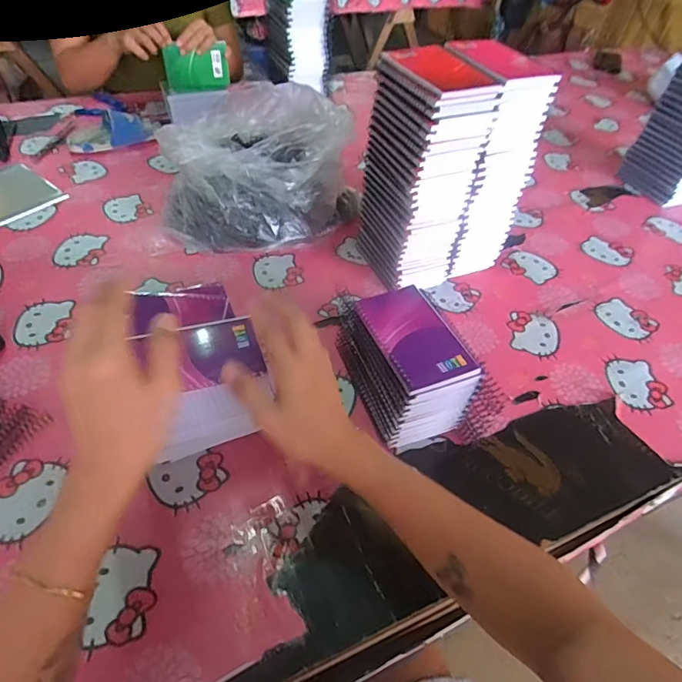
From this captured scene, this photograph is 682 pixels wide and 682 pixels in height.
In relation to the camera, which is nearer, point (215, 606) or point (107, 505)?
point (107, 505)

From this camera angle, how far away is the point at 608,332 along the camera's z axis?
68.0 cm

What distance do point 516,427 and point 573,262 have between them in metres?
0.372

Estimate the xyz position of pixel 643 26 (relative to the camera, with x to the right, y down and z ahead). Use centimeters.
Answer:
(110.9, -115.4, 170.6)

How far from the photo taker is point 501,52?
58.8 centimetres

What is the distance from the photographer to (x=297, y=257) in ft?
2.441

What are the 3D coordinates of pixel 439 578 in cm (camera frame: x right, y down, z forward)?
(8.0, 19.3, 37.7)

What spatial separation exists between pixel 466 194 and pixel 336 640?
0.526m

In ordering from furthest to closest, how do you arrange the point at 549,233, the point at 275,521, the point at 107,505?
the point at 549,233 → the point at 275,521 → the point at 107,505

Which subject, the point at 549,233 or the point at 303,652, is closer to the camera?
the point at 303,652

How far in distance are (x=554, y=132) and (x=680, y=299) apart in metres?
0.587

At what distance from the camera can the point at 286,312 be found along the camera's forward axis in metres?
0.423

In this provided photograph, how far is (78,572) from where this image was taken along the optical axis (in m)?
0.285

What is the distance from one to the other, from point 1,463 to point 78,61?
94.2 cm

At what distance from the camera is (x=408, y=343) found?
47.2 cm

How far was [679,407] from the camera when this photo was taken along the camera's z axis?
0.593 meters

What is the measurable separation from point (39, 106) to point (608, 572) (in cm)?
186.0

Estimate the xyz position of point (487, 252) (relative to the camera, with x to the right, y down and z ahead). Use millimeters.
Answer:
(226, -137, 717)

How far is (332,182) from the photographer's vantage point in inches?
28.30

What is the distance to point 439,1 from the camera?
2313 mm

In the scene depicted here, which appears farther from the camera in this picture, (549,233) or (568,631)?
(549,233)

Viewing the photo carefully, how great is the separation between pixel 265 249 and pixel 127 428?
46.3 centimetres

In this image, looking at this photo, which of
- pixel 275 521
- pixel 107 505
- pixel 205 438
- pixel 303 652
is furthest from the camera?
pixel 205 438
